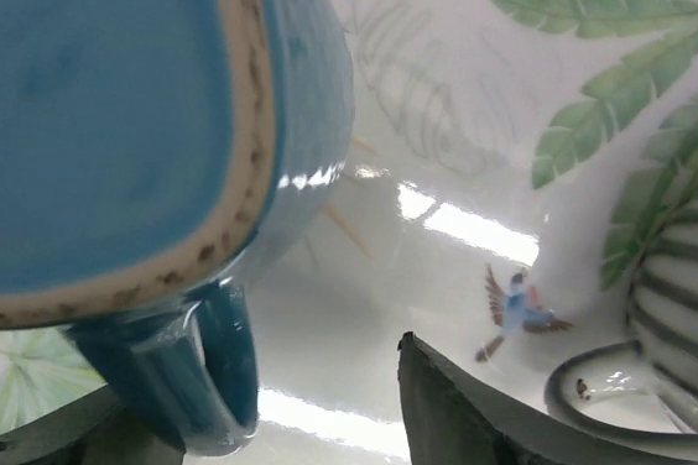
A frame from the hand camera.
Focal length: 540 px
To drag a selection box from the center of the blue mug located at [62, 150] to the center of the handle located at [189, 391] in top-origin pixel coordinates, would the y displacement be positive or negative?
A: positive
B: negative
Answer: A: positive
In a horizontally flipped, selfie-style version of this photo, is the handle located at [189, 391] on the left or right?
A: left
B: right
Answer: B: right
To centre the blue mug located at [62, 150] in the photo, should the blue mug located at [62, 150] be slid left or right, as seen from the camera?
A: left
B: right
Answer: B: right
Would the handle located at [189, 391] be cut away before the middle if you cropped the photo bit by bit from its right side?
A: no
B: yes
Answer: A: no
